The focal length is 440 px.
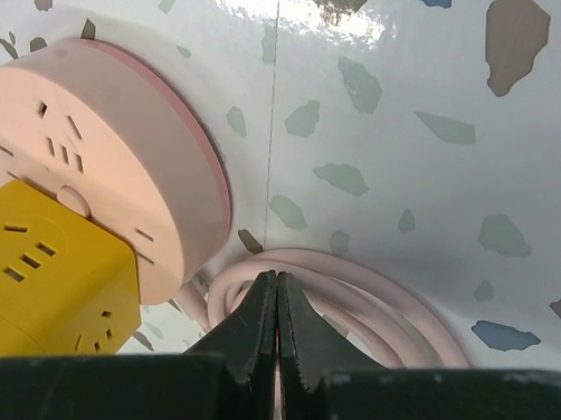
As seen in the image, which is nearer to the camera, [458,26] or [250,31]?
[458,26]

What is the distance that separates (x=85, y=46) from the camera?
0.14m

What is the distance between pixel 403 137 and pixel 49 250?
119 mm

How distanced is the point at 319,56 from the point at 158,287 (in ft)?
0.34

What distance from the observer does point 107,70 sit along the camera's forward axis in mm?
138

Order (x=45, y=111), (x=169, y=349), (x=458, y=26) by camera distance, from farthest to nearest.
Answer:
(x=169, y=349) → (x=45, y=111) → (x=458, y=26)

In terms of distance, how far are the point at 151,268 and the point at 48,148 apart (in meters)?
0.05

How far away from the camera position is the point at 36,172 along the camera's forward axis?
0.16m

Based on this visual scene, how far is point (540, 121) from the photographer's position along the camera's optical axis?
0.10 m

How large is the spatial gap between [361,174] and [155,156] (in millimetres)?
61

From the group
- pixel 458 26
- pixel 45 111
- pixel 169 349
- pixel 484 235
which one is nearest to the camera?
pixel 458 26

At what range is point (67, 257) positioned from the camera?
0.14m

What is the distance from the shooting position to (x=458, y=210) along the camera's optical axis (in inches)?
4.67

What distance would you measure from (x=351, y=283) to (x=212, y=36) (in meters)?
0.09

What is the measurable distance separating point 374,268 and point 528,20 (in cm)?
8.3

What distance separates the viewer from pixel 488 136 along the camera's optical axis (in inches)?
4.09

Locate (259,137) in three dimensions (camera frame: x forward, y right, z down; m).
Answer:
(0.139, -0.006, -0.022)

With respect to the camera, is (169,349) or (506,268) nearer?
(506,268)

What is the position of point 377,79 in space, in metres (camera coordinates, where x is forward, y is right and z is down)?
(0.110, 0.024, -0.032)

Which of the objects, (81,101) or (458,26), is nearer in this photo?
(458,26)

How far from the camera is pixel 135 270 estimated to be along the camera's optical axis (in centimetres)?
16.2

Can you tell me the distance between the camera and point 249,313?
0.337 feet

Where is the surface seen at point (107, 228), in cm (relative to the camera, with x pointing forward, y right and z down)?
(15.8, -6.2, 0.7)
